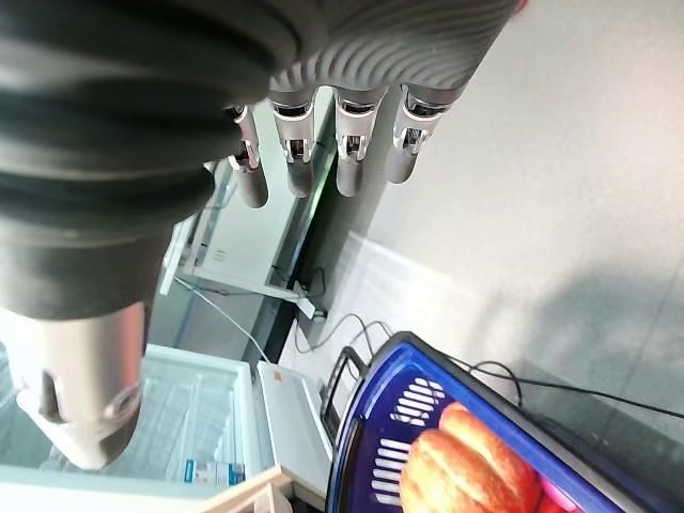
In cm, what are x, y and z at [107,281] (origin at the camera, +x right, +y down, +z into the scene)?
(-4.0, 0.2, 6.2)

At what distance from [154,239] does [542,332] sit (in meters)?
0.873

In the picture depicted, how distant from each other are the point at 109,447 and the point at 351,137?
0.492 ft

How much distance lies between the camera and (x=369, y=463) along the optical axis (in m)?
0.557

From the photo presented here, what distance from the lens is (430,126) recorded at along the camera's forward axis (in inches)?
5.46

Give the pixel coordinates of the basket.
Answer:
[377, 428]

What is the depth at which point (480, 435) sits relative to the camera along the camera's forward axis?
0.442 m

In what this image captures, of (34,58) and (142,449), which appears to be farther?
(142,449)

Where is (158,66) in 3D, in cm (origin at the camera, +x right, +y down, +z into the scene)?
(-2.6, -3.1, 5.2)

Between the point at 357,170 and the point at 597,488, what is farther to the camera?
the point at 597,488

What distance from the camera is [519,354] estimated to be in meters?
0.788

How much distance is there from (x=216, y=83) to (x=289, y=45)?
0.066ft

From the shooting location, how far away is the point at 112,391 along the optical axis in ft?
0.241

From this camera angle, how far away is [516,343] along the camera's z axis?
803 millimetres

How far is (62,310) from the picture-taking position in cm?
6.0

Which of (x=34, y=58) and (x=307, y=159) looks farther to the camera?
(x=307, y=159)

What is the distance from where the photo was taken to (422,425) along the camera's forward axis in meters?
0.558

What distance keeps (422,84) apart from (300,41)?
0.044 m
